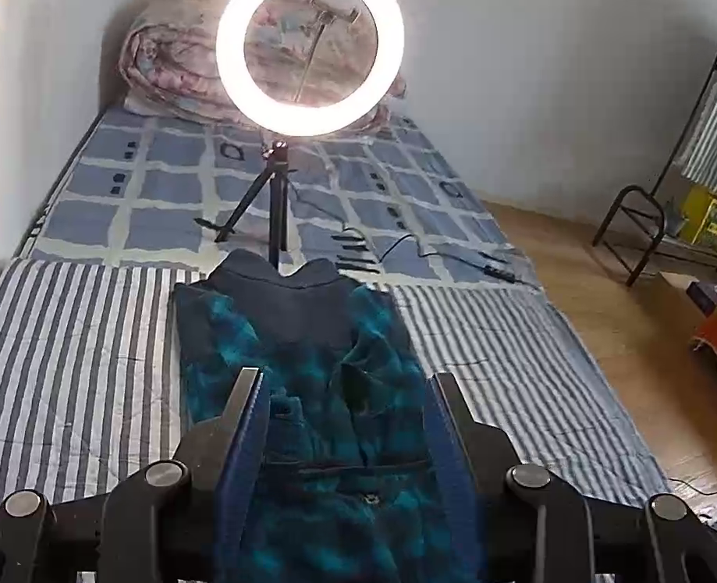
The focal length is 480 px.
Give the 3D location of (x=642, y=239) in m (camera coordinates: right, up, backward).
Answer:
(1.684, 0.279, -2.494)

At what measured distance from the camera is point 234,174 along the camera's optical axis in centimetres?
98.3

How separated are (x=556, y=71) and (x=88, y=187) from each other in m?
1.992

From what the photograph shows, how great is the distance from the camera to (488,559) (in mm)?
67

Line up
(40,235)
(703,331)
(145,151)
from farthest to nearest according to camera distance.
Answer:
1. (703,331)
2. (145,151)
3. (40,235)

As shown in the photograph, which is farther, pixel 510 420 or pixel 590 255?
pixel 590 255

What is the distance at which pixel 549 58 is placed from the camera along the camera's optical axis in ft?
6.138

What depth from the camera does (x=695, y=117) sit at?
6.106 ft

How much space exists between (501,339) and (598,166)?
2003 millimetres

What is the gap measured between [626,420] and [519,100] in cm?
168.0

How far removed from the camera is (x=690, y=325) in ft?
6.029

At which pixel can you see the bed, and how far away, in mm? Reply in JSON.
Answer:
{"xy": [65, 394], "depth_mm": 457}

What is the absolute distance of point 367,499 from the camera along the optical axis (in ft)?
1.494

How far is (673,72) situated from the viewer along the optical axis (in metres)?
2.028

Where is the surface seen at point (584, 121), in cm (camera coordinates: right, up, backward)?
(115.2, 83.6, -213.7)

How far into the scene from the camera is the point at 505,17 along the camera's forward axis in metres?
1.707

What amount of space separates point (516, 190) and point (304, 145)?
1.441 metres

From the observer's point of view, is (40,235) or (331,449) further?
(40,235)

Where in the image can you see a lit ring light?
(311, 43)
